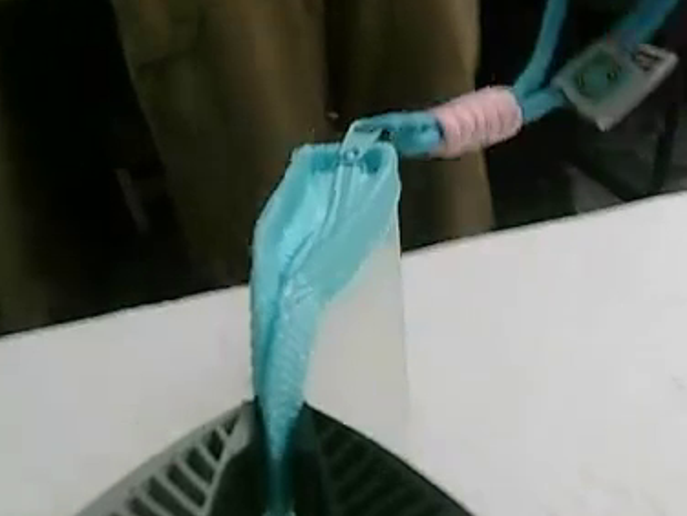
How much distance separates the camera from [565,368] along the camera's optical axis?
0.524 m

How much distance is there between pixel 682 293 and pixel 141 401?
372 mm

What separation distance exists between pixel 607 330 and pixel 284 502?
451mm

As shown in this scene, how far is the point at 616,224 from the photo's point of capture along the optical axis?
2.107 ft

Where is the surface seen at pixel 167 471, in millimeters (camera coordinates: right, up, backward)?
(-24, -29, -111)

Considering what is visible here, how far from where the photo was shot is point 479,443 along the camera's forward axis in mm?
484

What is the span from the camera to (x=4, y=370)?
1.994 ft

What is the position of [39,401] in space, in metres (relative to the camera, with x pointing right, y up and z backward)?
(-0.213, -0.100, -0.572)

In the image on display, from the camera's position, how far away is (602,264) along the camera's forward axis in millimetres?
604

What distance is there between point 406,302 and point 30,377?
27.9 cm

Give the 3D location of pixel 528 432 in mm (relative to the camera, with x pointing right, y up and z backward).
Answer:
(108, -101, -485)

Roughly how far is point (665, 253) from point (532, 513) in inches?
9.88

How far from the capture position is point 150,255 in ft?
7.248

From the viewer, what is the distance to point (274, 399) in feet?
0.467

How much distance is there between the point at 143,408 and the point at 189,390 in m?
0.032

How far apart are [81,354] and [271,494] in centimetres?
51.1

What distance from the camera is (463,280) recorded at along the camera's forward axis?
61.3 cm

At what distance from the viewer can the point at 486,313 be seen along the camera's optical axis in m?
0.577
